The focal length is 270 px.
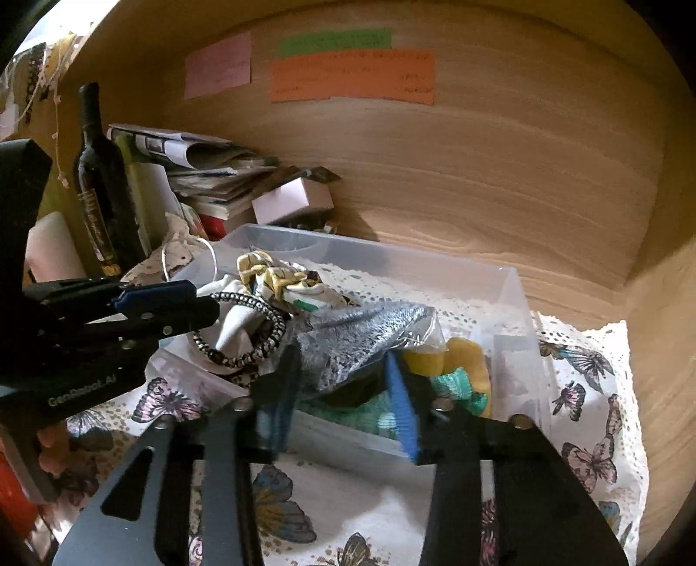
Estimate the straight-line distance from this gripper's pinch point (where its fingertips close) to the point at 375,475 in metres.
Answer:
0.079

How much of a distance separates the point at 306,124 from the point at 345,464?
1.145 ft

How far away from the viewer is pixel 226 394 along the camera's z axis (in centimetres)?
11.0

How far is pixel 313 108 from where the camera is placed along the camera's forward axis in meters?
0.272

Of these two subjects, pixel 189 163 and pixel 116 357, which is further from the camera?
pixel 189 163

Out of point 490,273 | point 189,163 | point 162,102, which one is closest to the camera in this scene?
point 490,273

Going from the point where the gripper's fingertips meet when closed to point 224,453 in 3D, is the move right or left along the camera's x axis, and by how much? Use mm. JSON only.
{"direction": "left", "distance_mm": 32}

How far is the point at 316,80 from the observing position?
248 mm

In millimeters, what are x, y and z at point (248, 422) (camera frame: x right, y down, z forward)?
(-29, 41, 72)

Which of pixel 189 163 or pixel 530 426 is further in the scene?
pixel 189 163

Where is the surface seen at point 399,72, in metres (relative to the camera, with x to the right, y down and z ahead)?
(0.062, -0.232, 0.214)

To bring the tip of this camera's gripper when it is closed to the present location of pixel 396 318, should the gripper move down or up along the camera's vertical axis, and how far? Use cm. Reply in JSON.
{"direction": "up", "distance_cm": 2.2}

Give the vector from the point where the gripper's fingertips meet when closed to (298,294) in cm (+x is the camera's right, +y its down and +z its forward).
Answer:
(-2.7, -3.3, 3.3)

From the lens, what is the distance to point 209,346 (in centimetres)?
15.3

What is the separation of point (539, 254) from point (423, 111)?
216 mm

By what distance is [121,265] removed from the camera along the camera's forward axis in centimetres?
24.5

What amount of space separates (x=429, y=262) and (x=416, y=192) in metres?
0.120

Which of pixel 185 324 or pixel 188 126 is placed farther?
pixel 188 126

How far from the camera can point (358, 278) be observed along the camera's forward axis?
0.887ft

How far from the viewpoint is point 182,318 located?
0.400ft

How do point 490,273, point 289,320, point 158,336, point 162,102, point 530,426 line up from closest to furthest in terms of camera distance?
point 530,426 → point 158,336 → point 289,320 → point 490,273 → point 162,102

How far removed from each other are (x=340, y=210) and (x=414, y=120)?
151 millimetres

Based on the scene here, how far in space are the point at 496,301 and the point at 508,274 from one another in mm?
34

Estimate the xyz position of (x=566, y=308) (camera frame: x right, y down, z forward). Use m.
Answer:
(0.313, 0.027, 0.276)

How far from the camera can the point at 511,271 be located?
0.183 m

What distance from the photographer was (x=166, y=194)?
0.262 m

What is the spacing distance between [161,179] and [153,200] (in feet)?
0.154
